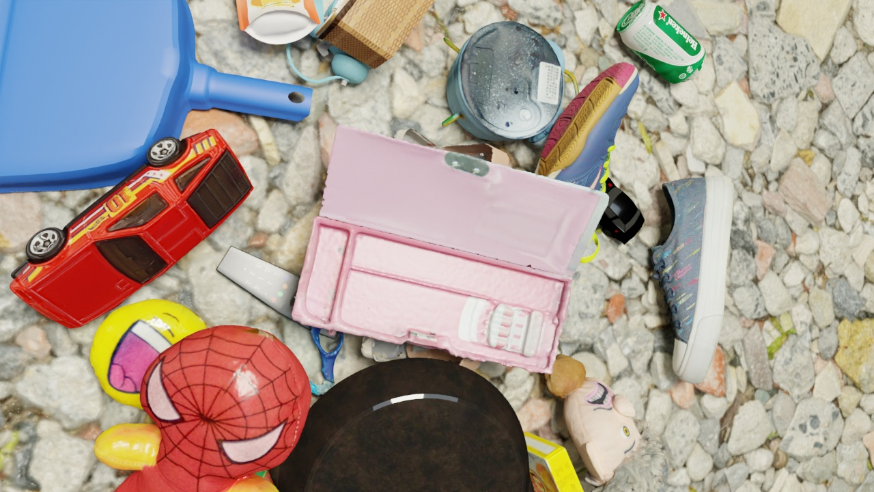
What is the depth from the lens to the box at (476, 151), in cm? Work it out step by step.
Edge pixels: (414, 129), (377, 361)
Physical size across the view ≈ 22.2 cm
Apparent size = sqrt((414 - 377)^2 + (361 - 129)^2) = 235 px
Focal length ≈ 630 px
Distance = focal length * physical size / apparent size = 630 * 22.2 / 235 = 59.5 cm
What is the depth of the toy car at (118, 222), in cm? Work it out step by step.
Edge pixels: (27, 303), (232, 149)
Physical size across the view ≈ 20.4 cm
Apparent size = sqrt((232 - 27)^2 + (303 - 149)^2) = 256 px
Distance = focal length * physical size / apparent size = 630 * 20.4 / 256 = 50.2 cm
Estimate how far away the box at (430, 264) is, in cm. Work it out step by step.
Edge pixels: (314, 222), (572, 280)
Physical size across the view ≈ 22.5 cm
Apparent size = sqrt((572 - 314)^2 + (280 - 222)^2) = 264 px
Distance = focal length * physical size / apparent size = 630 * 22.5 / 264 = 53.7 cm
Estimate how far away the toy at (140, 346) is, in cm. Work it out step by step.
Edge pixels: (180, 303), (107, 394)
Physical size across the view ≈ 9.7 cm
Apparent size = sqrt((180 - 107)^2 + (394 - 303)^2) = 117 px
Distance = focal length * physical size / apparent size = 630 * 9.7 / 117 = 52.2 cm
